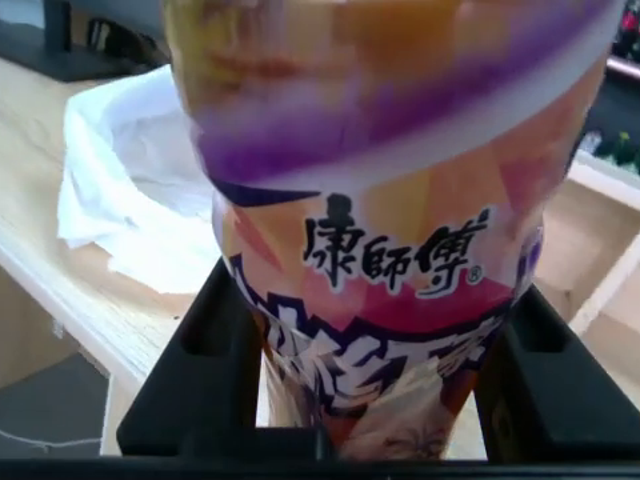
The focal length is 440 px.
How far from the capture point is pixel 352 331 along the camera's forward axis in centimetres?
7.2

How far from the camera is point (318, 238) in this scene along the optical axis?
2.51 inches

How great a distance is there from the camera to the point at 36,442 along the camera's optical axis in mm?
1125

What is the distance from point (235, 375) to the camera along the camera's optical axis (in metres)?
0.077

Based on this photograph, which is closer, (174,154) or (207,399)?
(207,399)

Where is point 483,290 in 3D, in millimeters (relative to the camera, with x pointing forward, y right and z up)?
(70, 26, -8)

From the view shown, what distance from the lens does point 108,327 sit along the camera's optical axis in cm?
31.0

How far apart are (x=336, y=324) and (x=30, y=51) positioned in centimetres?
86.9

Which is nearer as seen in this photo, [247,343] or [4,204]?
[247,343]

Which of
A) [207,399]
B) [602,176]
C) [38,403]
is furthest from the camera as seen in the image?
[38,403]

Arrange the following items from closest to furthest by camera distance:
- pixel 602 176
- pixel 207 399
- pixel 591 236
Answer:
1. pixel 207 399
2. pixel 602 176
3. pixel 591 236

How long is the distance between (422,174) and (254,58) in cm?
2.5

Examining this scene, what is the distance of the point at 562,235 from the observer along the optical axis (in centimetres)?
59.1

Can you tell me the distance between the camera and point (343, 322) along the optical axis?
0.071 m

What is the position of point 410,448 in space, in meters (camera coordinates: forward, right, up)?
(0.095, 0.020, -0.046)

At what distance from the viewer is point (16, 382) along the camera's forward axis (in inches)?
48.49

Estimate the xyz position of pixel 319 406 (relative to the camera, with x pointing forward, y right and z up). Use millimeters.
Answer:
(87, 0, -33)

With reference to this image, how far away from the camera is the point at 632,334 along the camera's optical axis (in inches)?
21.93

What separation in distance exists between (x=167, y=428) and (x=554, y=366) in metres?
0.066

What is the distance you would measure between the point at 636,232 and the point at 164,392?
0.556 m

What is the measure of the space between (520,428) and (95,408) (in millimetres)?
1402

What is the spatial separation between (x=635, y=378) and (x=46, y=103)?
2.636ft

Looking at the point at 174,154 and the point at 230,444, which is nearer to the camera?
the point at 230,444
